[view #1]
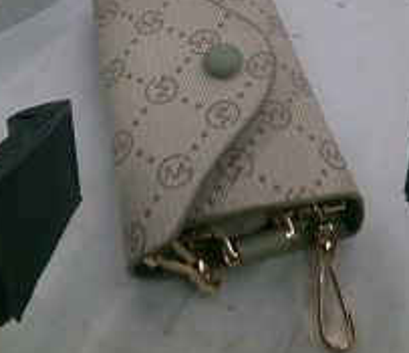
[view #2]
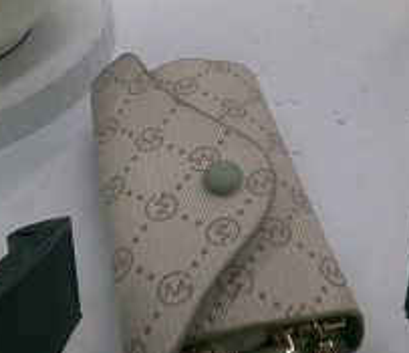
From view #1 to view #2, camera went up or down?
up
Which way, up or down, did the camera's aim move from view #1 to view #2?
up
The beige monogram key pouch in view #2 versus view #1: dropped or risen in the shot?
dropped
